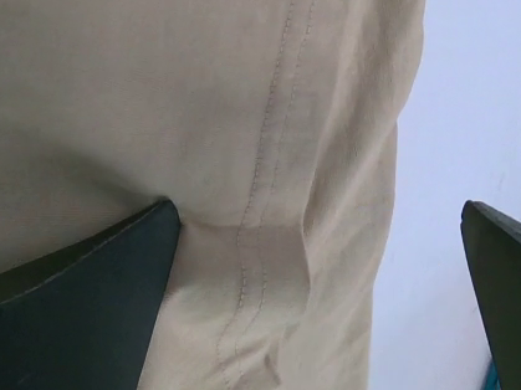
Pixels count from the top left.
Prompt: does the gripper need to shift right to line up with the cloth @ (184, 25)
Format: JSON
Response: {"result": false}

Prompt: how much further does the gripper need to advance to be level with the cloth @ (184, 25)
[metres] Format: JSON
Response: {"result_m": 0.029}

